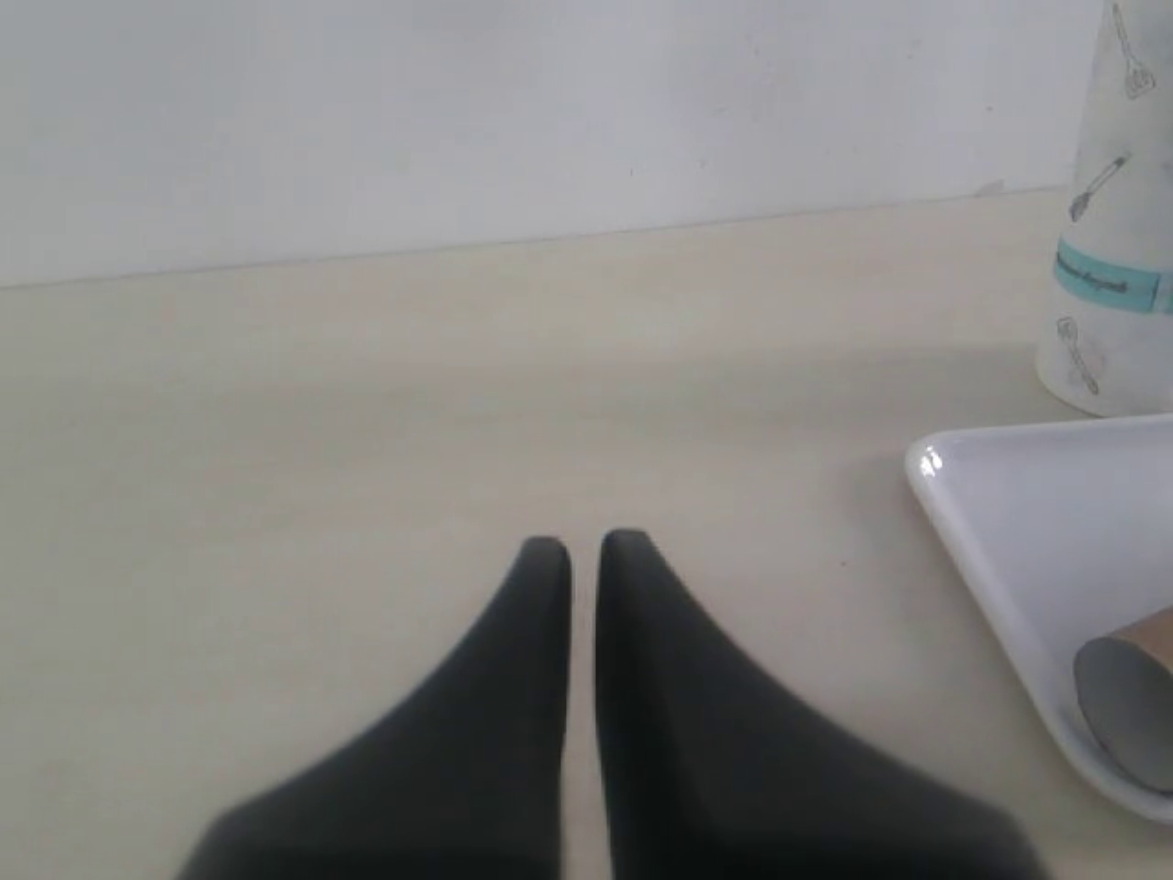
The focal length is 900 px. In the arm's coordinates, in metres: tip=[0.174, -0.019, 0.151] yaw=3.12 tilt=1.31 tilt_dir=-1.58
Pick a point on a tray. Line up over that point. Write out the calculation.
Tray: at (1025, 550)
Spot straight below the gripper: below the image
Gap right in the image ≈ 0.163 m
Gap up in the image ≈ 0.176 m
Image right, in the arm's axes = (cos(yaw), sin(yaw)) = (cos(3.12), sin(3.12)) = (-1.000, 0.022)
Image up, in the arm's axes = (-sin(yaw), cos(yaw)) = (-0.022, -1.000)
Move = gap right × image right + gap up × image up = 0.163 × (-1.000, 0.022) + 0.176 × (-0.022, -1.000) = (-0.167, -0.172) m
New position = tip + move = (0.174, -0.019) + (-0.167, -0.172) = (0.007, -0.191) m
Distance to move = √((-0.167)² + (-0.172)²) = 0.240 m
Lined up already (within 0.02 m)? 0.240 ≥ 0.02, so no
